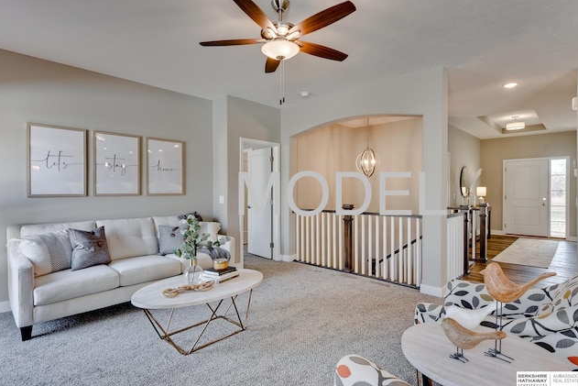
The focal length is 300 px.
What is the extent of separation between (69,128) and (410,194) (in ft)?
20.1

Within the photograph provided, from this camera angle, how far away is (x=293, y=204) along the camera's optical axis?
17.7 feet

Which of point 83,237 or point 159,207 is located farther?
point 159,207

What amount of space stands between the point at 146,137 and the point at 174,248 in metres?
1.61

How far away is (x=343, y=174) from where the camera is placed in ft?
21.8

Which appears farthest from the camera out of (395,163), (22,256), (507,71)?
(395,163)

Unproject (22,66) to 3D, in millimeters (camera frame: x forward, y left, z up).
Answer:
(3270, 2856, 1354)

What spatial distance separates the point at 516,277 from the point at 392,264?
1.95 m

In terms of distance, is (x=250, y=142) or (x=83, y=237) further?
(x=250, y=142)

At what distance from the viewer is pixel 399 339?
259 cm

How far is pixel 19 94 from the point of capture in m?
3.27

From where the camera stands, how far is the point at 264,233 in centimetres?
570

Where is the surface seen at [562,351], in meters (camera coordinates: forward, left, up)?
(1.41, -1.27, -0.73)

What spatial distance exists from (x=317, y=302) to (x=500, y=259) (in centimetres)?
423

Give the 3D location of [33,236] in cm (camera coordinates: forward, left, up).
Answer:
(304, 254, -43)

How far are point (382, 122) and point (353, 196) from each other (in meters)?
1.79

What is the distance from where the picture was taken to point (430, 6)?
7.84 feet

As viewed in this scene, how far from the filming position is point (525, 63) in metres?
3.49

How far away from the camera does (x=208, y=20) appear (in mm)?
2607

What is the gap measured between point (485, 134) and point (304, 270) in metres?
6.44

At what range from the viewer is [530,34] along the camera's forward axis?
9.24 ft

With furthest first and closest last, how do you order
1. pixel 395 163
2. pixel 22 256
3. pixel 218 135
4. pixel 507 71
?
pixel 395 163 → pixel 218 135 → pixel 507 71 → pixel 22 256

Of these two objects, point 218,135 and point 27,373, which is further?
point 218,135
